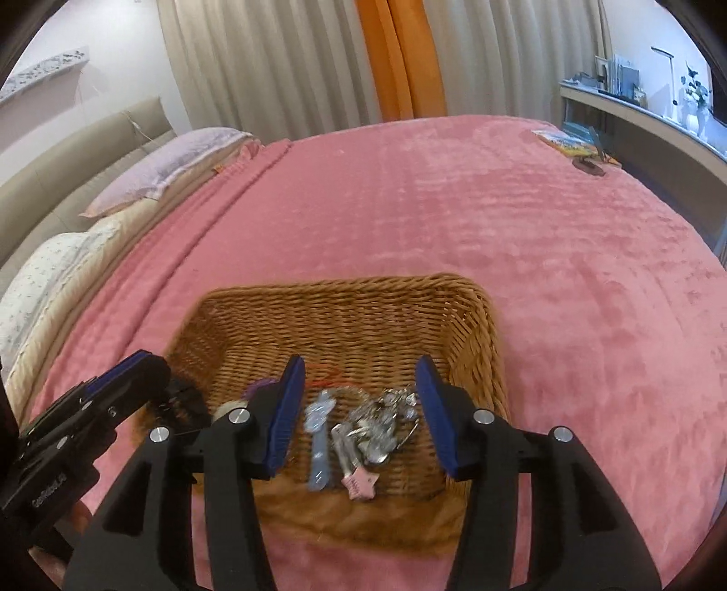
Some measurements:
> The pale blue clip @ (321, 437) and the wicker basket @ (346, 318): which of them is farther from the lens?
The wicker basket.
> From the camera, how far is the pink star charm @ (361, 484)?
Approx. 0.149 metres.
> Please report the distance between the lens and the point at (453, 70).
Approx. 1.243 metres.
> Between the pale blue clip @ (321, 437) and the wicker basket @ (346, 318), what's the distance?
Approx. 0.103 metres.
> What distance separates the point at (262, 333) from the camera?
Approx. 0.274 metres.
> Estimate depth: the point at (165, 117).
Approx. 1.079 metres.
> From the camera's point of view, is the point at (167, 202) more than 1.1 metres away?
No.
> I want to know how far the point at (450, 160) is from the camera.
Approx. 0.565 metres.
